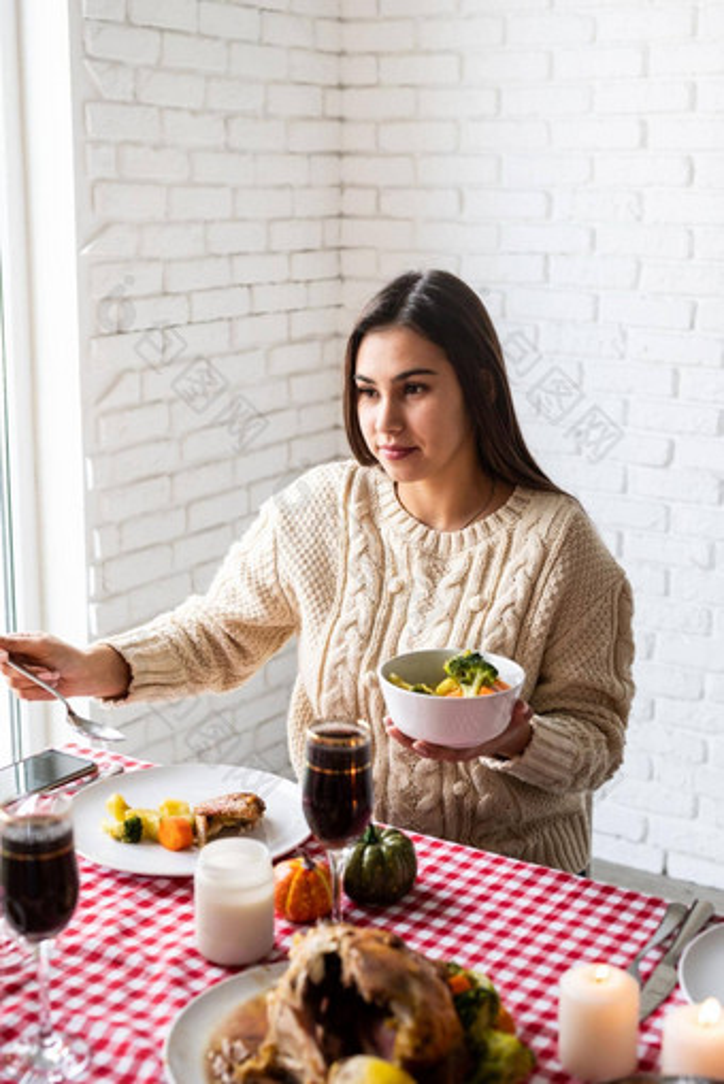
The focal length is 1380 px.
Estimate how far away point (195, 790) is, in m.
1.781
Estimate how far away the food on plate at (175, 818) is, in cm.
170.0
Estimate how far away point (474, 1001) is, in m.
1.219
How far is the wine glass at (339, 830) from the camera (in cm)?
139.9
